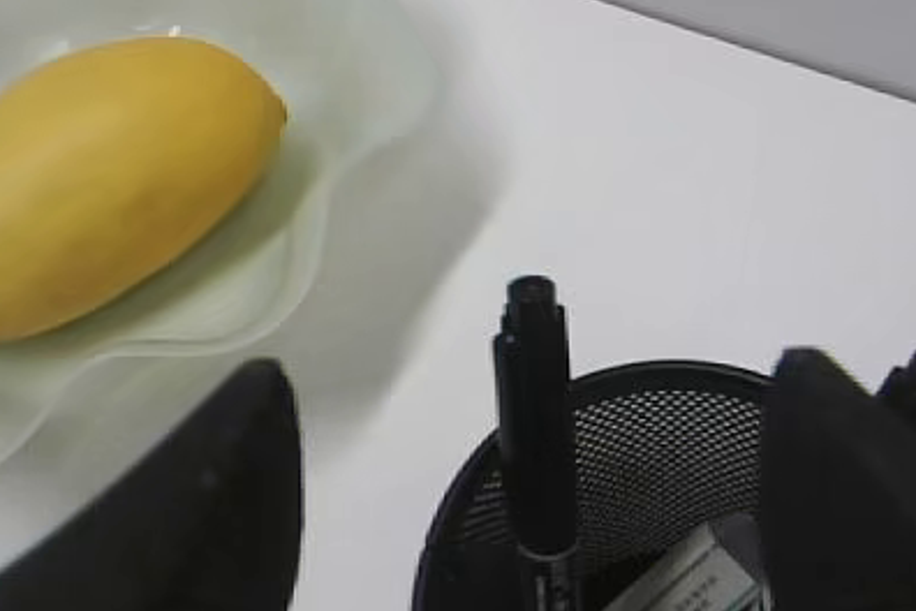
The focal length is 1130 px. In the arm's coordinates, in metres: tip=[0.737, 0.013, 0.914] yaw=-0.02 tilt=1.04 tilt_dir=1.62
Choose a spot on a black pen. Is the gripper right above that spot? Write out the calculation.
Black pen: at (540, 503)
Where the gripper would land: (560, 547)
Error right in the image ≈ -0.003 m
Error up in the image ≈ 0.004 m
Image right, in the arm's axes = (cos(yaw), sin(yaw)) = (cos(-0.02), sin(-0.02)) = (1.000, -0.020)
Image up, in the arm's axes = (-sin(yaw), cos(yaw)) = (0.020, 1.000)
Move = error right · image right + error up · image up = -0.003 · (1.000, -0.020) + 0.004 · (0.020, 1.000) = (-0.003, 0.004) m
New position = tip + move = (0.737, 0.013) + (-0.003, 0.004) = (0.734, 0.017) m
Length of the move = √((-0.003)² + 0.004²) = 0.005 m
Lined up (within 0.02 m)? 0.005 < 0.02, so yes
